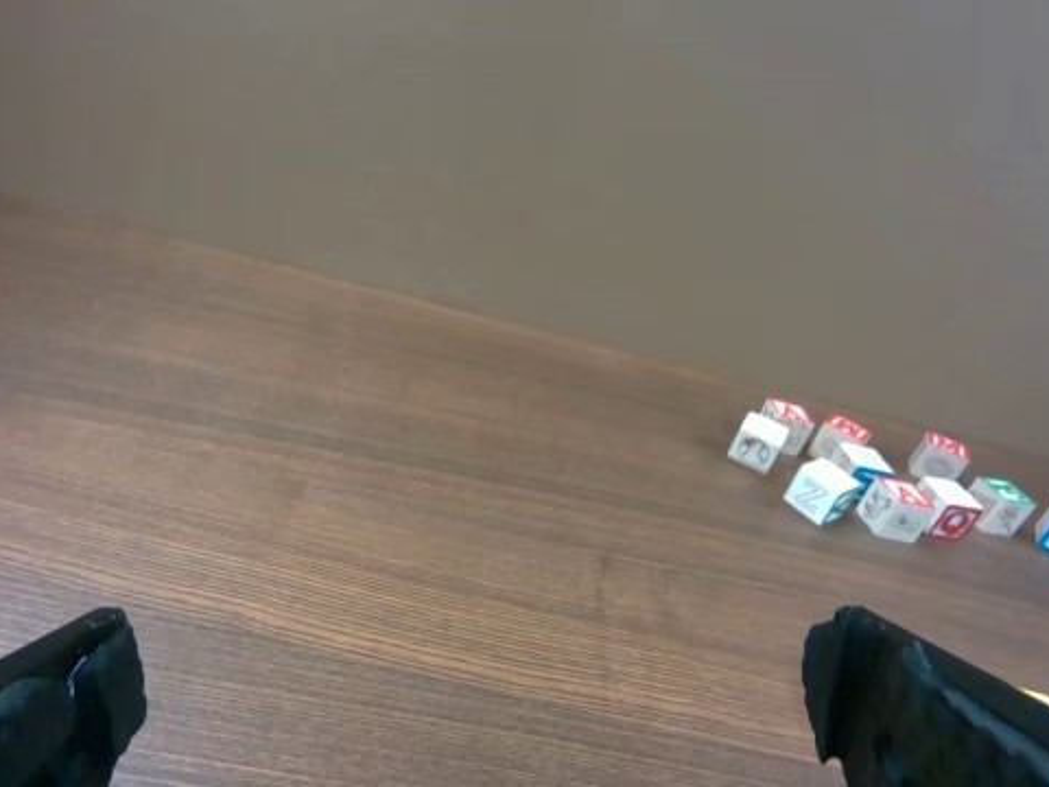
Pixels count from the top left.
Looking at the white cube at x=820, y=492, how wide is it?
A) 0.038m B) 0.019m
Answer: A)
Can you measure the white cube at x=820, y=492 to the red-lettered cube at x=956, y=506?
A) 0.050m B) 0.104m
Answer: B)
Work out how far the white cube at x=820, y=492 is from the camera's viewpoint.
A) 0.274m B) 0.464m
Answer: B)
